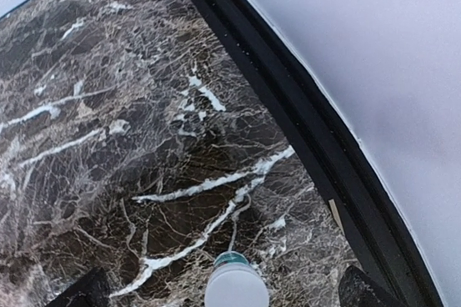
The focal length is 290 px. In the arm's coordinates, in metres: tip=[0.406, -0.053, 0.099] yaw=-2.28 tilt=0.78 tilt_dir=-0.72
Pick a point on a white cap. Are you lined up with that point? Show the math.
White cap: at (237, 298)
Where the gripper would land if lowered straight down: (224, 285)
Offset right in the picture ≈ 0.005 m
Offset up in the picture ≈ -0.005 m
Picture right, in the arm's axes = (cos(yaw), sin(yaw)) = (cos(-2.28), sin(-2.28)) = (-0.651, -0.759)
Picture up, in the arm's axes = (-sin(yaw), cos(yaw)) = (0.759, -0.651)
Move = offset right * picture right + offset up * picture up = 0.005 * (-0.651, -0.759) + (-0.005) * (0.759, -0.651) = (-0.007, -0.001) m
Target = tip + move = (0.406, -0.053) + (-0.007, -0.001) = (0.399, -0.054) m
Length of the move = sqrt((-0.007)^2 + (-0.001)^2) = 0.007 m
Lined up (within 0.02 m)? 0.007 < 0.02, so yes
